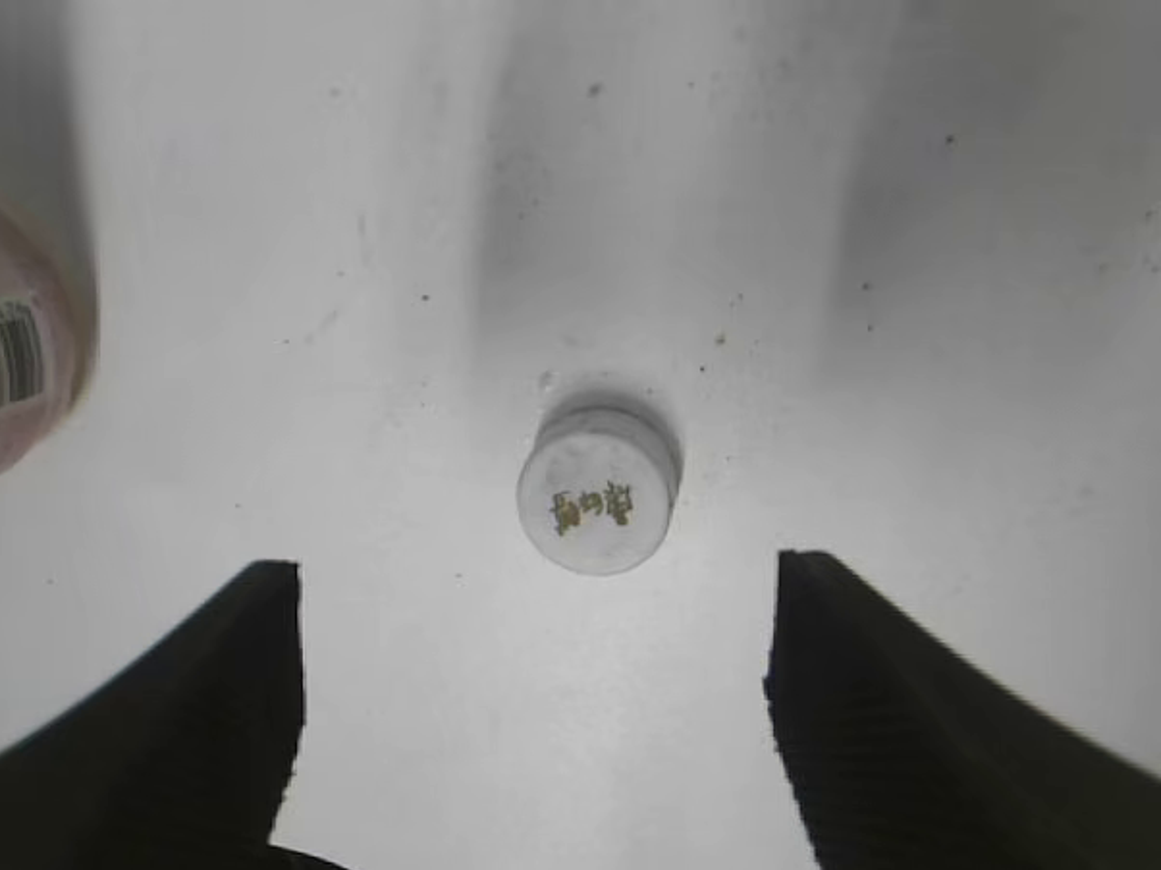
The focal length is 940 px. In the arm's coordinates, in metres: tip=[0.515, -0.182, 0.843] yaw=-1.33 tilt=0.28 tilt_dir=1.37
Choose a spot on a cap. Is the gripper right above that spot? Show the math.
Cap: pixel (596, 498)
Where the gripper would land: (610, 480)
Error right in the image ≈ -0.002 m
Error up in the image ≈ -0.004 m
Image right, in the arm's axes = (cos(yaw), sin(yaw)) = (cos(-1.33), sin(-1.33)) = (0.238, -0.971)
Image up, in the arm's axes = (-sin(yaw), cos(yaw)) = (0.971, 0.238)
Move = error right × image right + error up × image up = -0.002 × (0.238, -0.971) + (-0.004) × (0.971, 0.238) = (-0.004, 0.001) m
Target = tip + move = (0.515, -0.182) + (-0.004, 0.001) = (0.511, -0.181) m
Distance to move = √((-0.004)² + 0.001²) = 0.004 m
Lined up (within 0.02 m)? 0.004 < 0.02, so yes
